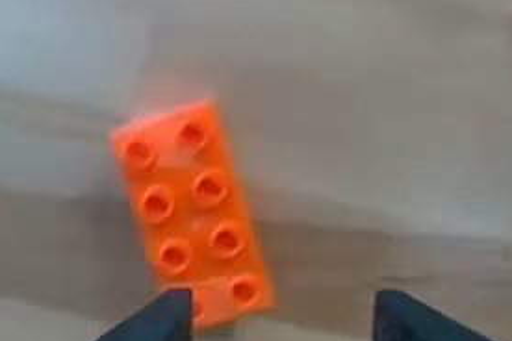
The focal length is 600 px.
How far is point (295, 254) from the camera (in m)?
0.193
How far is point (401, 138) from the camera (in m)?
0.187
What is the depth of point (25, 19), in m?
0.181
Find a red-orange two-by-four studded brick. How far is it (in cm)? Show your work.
Pixel: (192, 212)
Edges: (160, 113), (225, 322)
Size in the image = sqrt((225 - 160)**2 + (322 - 113)**2) = 219 px
Physical size ~ 6.3 cm
Depth = focal length * physical size / size in the image = 600 * 6.3 / 219 = 17.3 cm
